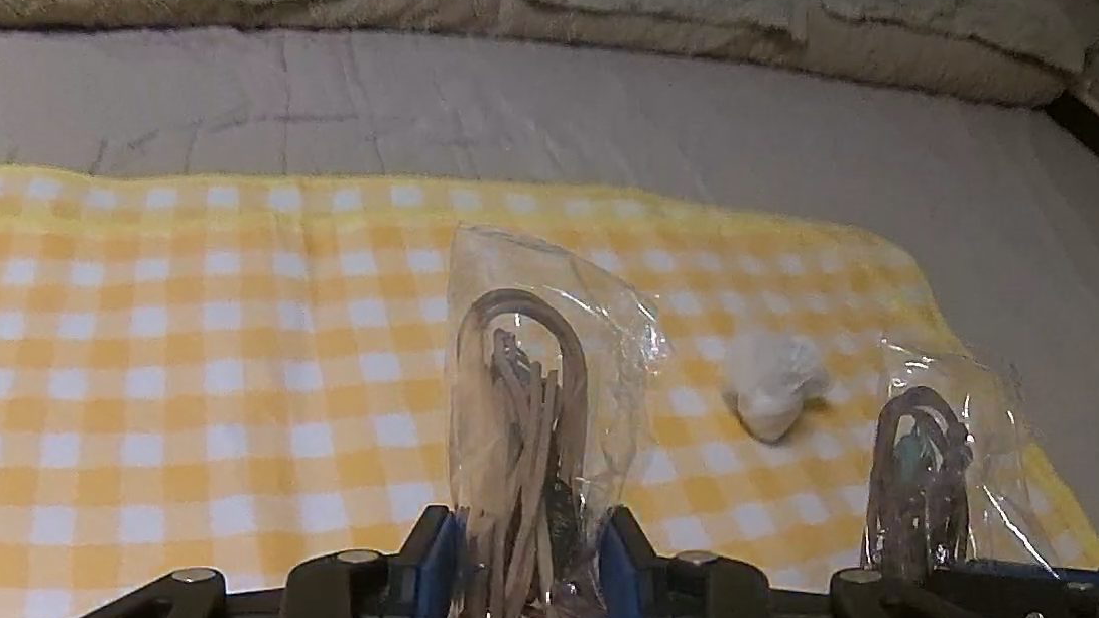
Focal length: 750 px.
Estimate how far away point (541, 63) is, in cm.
70.0
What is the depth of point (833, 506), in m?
0.36
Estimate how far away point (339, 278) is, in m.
0.40
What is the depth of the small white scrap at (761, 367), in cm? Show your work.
Actual span ≈ 5.2 cm
Edge pixels: (733, 338), (802, 408)
Span in pixels = √((802 − 733)² + (408 − 338)²) = 98 px
Depth = focal length × actual span / span in pixels = 750 × 5.2 / 98 = 39.8 cm
